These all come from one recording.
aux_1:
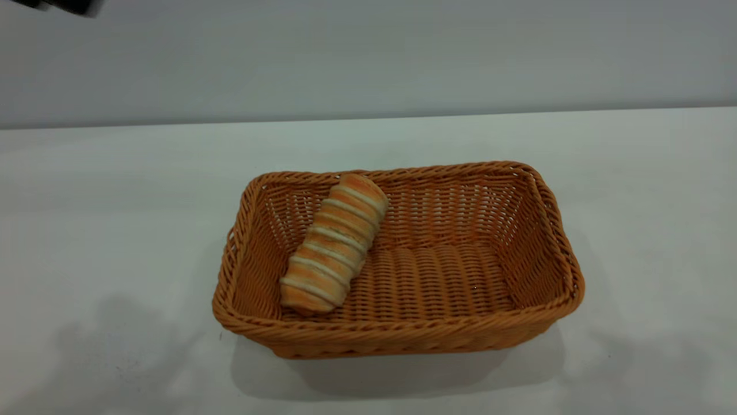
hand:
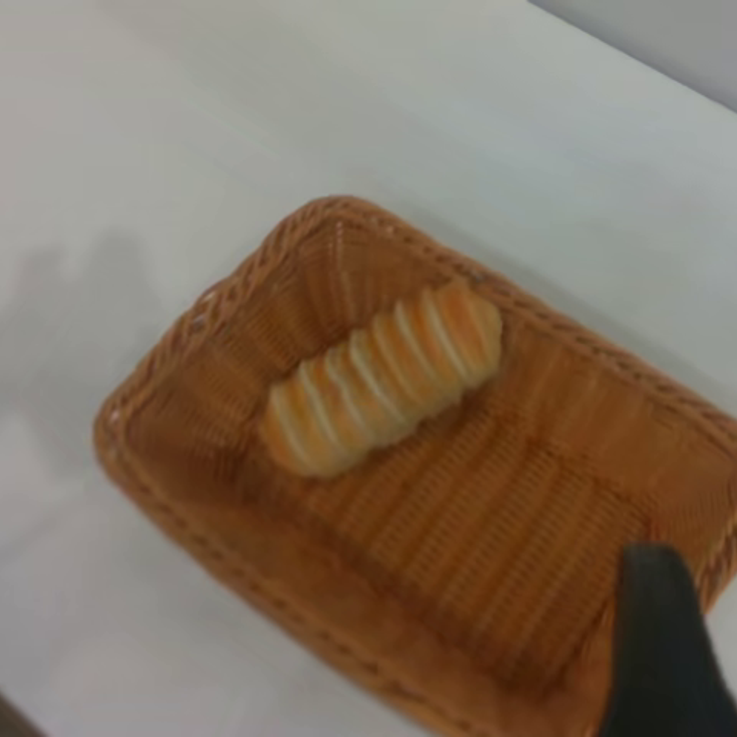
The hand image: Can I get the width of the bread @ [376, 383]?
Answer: 6.3 centimetres
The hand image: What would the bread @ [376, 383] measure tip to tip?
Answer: 14.5 centimetres
